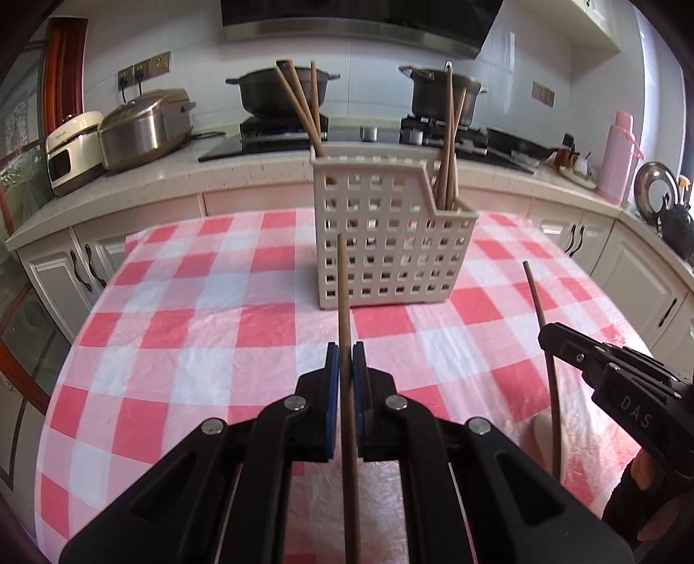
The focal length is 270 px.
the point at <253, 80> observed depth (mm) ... 461
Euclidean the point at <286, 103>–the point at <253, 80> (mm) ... 106
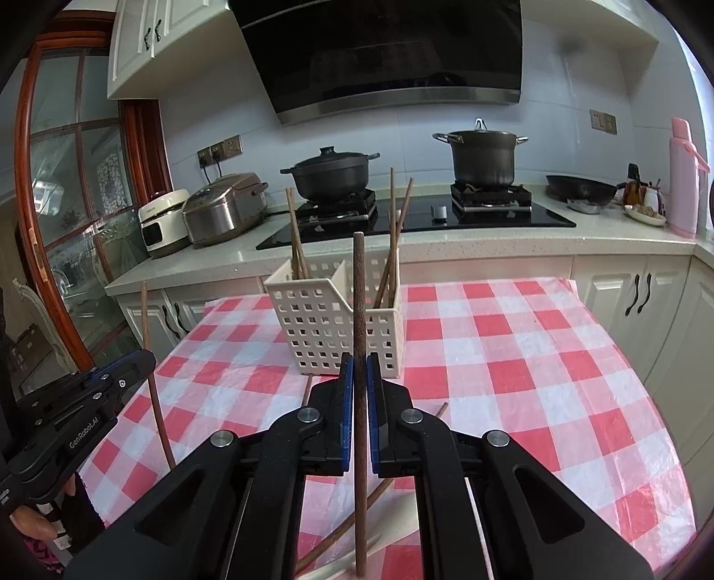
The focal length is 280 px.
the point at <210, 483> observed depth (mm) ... 46
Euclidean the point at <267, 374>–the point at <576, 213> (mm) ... 881
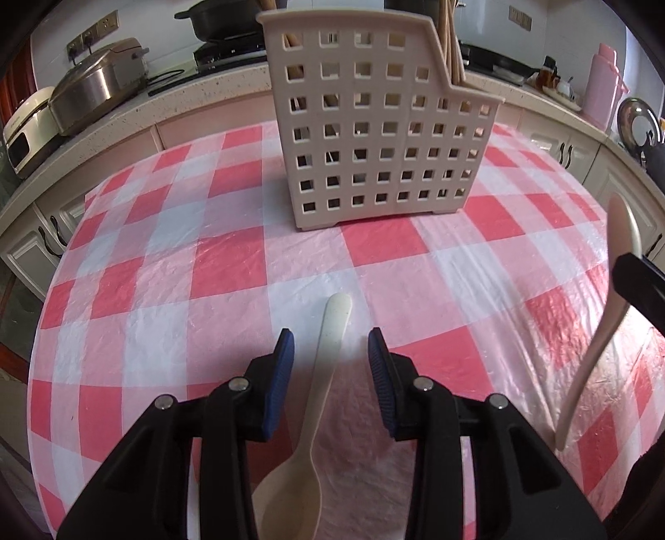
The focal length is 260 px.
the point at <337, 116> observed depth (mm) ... 120
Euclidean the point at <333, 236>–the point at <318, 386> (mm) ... 104
